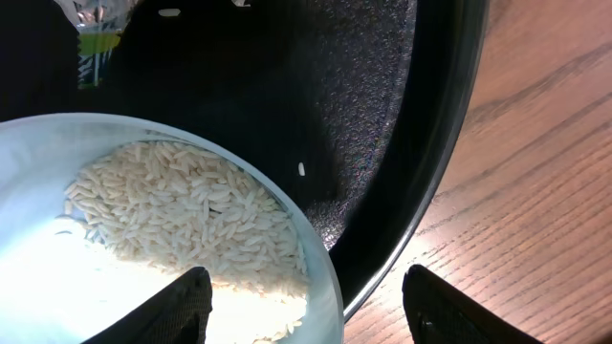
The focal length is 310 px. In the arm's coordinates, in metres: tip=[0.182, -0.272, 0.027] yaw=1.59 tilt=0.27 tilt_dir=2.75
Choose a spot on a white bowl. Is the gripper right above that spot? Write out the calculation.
White bowl: pixel (54, 310)
Where the gripper would land: (303, 273)
Error right in the picture ≈ -0.089 m
Error up in the picture ≈ -0.019 m
Picture right, in the arm's axes = (cos(yaw), sin(yaw)) = (cos(1.59), sin(1.59)) = (-0.019, 1.000)
Picture up, in the arm's axes = (-sin(yaw), cos(yaw)) = (-1.000, -0.019)
Move = error right × picture right + error up × picture up = -0.089 × (-0.019, 1.000) + (-0.019) × (-1.000, -0.019) = (0.021, -0.089) m
Goal = tip + move = (0.182, -0.272) + (0.021, -0.089) = (0.203, -0.361) m
Distance to move = √(0.021² + (-0.089)²) = 0.091 m
Lined up (within 0.02 m)? 0.091 ≥ 0.02, so no
